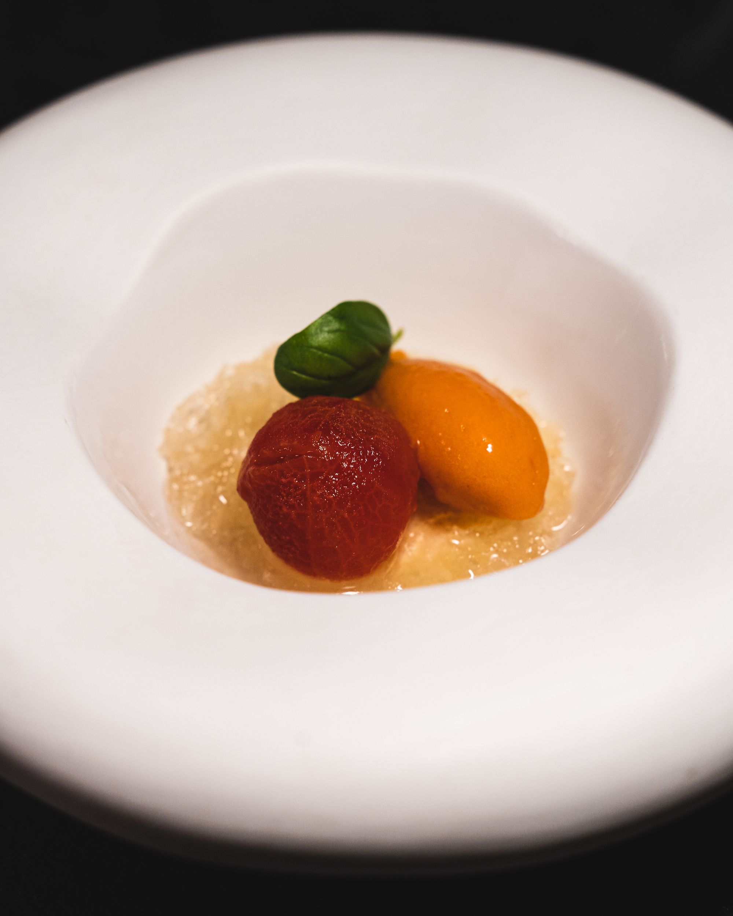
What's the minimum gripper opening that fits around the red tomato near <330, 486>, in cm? I'd say 2.8 centimetres.
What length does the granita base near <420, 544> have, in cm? Probably 6.9 centimetres.
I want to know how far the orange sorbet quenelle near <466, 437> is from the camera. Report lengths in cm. Depth: 20.2 centimetres.
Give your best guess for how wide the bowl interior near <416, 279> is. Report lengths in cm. That'd be about 10.0 centimetres.
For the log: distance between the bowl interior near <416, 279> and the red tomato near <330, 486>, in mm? It's about 69 millimetres.
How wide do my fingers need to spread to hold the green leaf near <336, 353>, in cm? Approximately 1.4 centimetres.
